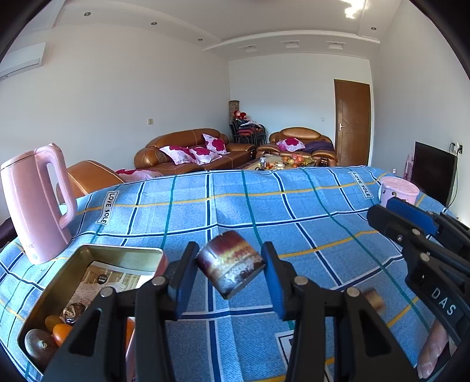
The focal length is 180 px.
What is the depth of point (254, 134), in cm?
364.0
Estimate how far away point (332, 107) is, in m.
3.135
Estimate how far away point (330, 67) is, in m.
2.731
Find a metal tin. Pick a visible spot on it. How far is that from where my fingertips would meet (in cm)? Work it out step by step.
Where the fingertips would meet: pixel (229, 247), depth ≈ 13.1 cm
Metal tin: pixel (227, 260), depth ≈ 9.2 cm
Forward = object depth - fingertip depth = 9.2 - 13.1 = -3.9 cm
Right of the fingertips ≈ -0.1 cm
Down from the fingertips ≈ -0.3 cm
Total distance = √(forward² + right² + down²) = √((-3.9)² + (-0.1)² + (-0.3)²) = 3.9 cm
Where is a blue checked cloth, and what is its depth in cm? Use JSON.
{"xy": [312, 211], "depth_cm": 32.8}
